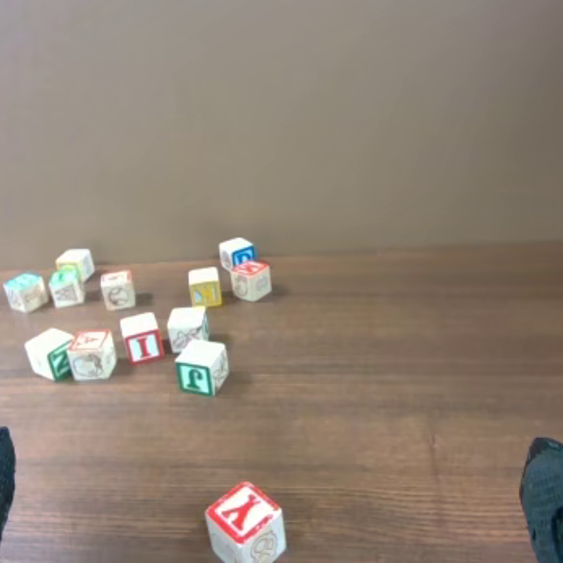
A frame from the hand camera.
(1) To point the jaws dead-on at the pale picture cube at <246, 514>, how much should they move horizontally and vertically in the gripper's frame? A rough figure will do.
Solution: Left by 12 millimetres, down by 157 millimetres.
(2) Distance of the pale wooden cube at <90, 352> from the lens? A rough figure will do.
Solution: 435 millimetres.
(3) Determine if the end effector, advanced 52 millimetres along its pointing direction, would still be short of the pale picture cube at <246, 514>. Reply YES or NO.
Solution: YES.
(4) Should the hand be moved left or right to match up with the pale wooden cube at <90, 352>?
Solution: Left.
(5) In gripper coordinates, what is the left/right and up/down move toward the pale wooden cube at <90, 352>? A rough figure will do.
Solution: Left by 149 millimetres, down by 172 millimetres.
